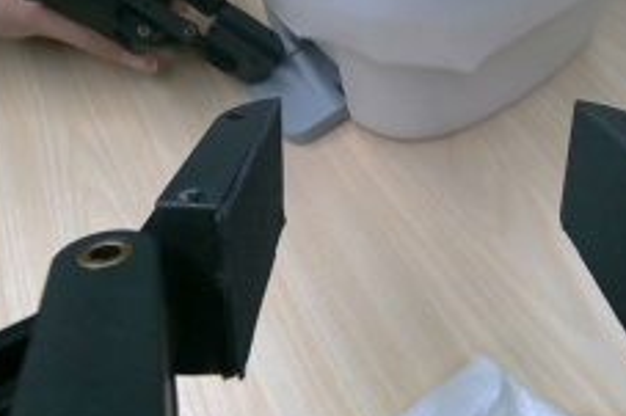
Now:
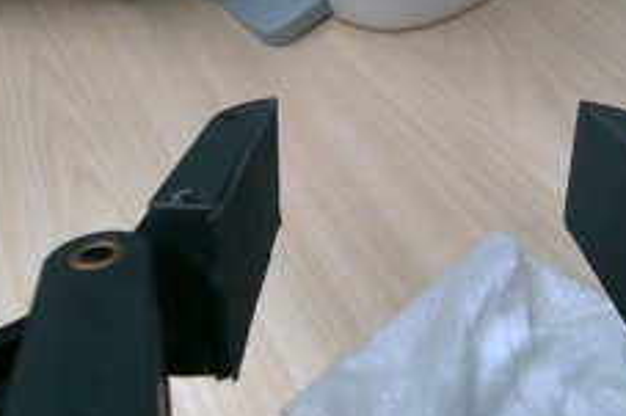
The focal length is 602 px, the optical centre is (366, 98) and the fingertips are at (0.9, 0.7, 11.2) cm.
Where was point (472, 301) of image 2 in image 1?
out of view
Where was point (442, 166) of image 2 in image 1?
[440, 281]
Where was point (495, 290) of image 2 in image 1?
out of view
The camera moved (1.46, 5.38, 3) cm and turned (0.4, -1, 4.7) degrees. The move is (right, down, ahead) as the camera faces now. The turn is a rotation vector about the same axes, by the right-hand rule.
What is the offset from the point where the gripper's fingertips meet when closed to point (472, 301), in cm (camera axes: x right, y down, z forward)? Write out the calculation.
In image 1: out of view, so can't triangulate
Depth ≈ 18.8 cm
Right of the camera = (x - centre x) × depth / focal length = (472 - 366) × 18.8 / 602 = 3.3 cm
Down from the camera = (y - centre y) × depth / focal length = (301 - 98) × 18.8 / 602 = 6.3 cm
Offset = (right, down, depth) - fingertips = (3.3, 6.3, 18.8) - (0.9, 0.7, 11.2) = (2.4, 5.6, 7.6) cm
Would closing now pinch that exact spot? no
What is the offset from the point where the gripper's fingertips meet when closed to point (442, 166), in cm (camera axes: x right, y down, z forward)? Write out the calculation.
In image 1: (440, 281)
Lens distortion: small
Corrected for the turn = (440, 281) rotated by (-0.4, 1, -4.7) degrees = (466, 279)
Shift in y = 279 - 166 = 113 px
Pixels from centre = 279 - 98 = 181 px
Depth = (focal length × move down - pixels from centre × move ahead) / shift = (602 × 5.38 - 181 × 3) / 113 = (3238.76 - 543) / 113 = 2695.76 / 113 = 23.9 cm
Right of the camera = (x - centre x) × depth / focal length = (442 - 366) × 23.9 / 602 = 3.0 cm
Down from the camera = (y - centre y) × depth / focal length = (166 - 98) × 23.9 / 602 = 2.7 cm
Offset = (right, down, depth) - fingertips = (3.0, 2.7, 23.9) - (0.9, 0.7, 11.2) = (2.1, 2.0, 12.7) cm
Would closing now pinch that exact spot? no
